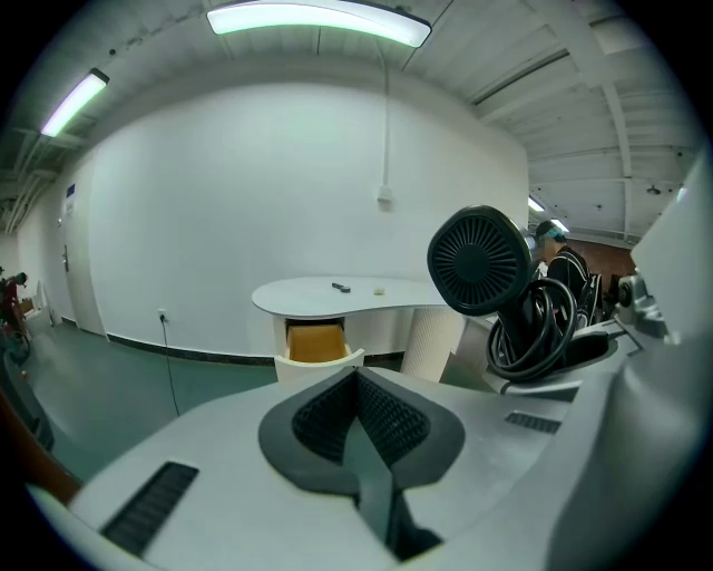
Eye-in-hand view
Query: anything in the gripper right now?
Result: No, it's empty
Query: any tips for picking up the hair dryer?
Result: Grip it firmly by the handle and keep the coiled cord from snagging.
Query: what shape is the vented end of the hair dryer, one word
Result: Round
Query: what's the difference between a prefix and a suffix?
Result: A prefix goes at the start of a word, while a suffix goes at the end.
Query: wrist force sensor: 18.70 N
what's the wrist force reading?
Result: 18.70 N
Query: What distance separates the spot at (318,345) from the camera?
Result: Around 74.5 cm.
